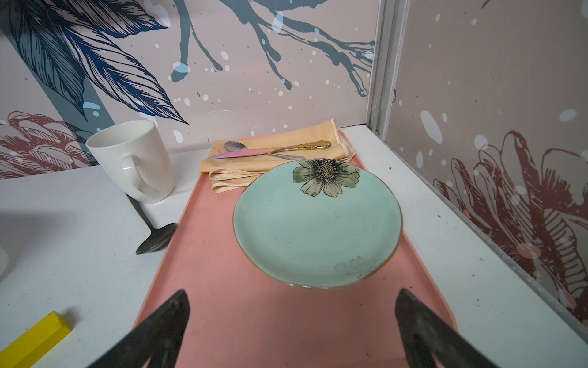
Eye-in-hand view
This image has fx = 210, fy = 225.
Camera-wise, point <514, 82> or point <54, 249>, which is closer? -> point <514, 82>
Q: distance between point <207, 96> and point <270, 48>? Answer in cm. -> 16.0 cm
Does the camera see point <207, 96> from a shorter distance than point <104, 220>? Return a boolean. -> false
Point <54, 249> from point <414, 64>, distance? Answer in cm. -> 60.4 cm
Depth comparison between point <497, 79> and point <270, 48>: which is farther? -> point <270, 48>
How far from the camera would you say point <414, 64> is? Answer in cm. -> 37.1 cm
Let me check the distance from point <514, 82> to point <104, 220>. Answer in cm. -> 54.9 cm
